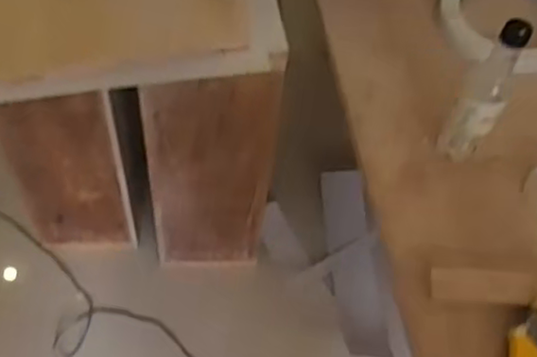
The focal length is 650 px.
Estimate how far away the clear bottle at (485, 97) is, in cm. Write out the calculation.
Opposite edges: (520, 18), (454, 158)
Physical span ≈ 19.0 cm
Apparent span = √((520 - 454)² + (158 - 18)²) = 155 px
Depth = focal length × physical span / apparent span = 650 × 19.0 / 155 = 79.7 cm
